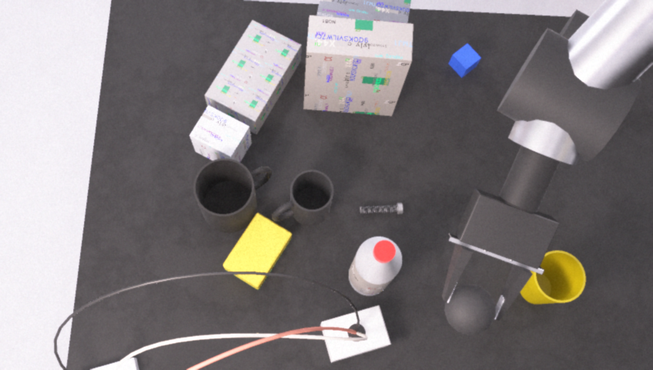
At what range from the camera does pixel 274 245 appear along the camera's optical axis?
1.175 metres

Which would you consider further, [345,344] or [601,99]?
[345,344]

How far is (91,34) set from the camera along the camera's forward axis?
203.3cm

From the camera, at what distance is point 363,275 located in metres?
1.066

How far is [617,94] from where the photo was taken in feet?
2.625

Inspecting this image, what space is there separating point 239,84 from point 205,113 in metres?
0.080

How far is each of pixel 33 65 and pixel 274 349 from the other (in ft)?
4.058

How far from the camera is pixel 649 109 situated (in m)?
1.316

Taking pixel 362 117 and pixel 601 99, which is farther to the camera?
pixel 362 117

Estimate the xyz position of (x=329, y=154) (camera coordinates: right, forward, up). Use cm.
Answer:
(0.5, 126.2, 5.2)

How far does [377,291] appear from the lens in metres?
1.163

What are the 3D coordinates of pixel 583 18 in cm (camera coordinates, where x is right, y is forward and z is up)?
(41.3, 119.6, 26.7)

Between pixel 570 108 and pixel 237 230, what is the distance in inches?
23.55

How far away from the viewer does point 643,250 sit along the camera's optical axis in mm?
1242

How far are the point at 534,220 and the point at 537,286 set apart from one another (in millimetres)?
258

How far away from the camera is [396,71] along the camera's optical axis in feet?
3.658

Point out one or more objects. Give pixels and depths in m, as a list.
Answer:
- cube (464, 60): 1.285 m
- box (254, 75): 1.228 m
- bottle (375, 266): 1.037 m
- mug (228, 193): 1.230 m

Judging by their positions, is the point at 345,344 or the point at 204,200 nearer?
the point at 345,344
